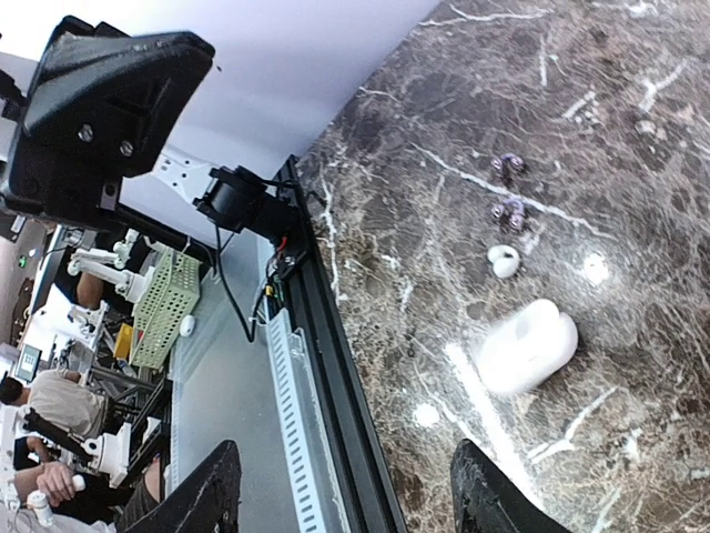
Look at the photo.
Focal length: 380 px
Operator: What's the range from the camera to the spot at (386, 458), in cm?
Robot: It's roughly 28.4 cm from the lens.
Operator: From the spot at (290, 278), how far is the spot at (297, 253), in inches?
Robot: roughly 1.4 in
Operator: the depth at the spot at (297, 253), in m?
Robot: Its depth is about 0.518 m.
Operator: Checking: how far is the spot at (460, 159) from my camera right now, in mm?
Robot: The camera is 359 mm from the spot at (460, 159).
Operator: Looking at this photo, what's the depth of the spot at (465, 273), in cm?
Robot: About 30.3 cm.
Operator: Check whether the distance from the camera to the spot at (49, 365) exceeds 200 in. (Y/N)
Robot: N.
